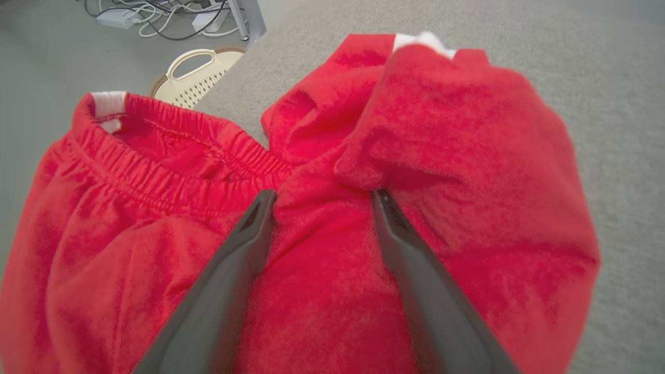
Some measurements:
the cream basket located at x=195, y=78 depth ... 57.7 cm.
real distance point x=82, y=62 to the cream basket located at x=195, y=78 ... 80.3 cm.
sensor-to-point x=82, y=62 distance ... 94.6 cm.
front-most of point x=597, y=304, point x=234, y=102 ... Point x=597, y=304.
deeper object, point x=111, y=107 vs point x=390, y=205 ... Point x=111, y=107.
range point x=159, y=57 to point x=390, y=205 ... 110.8 cm.
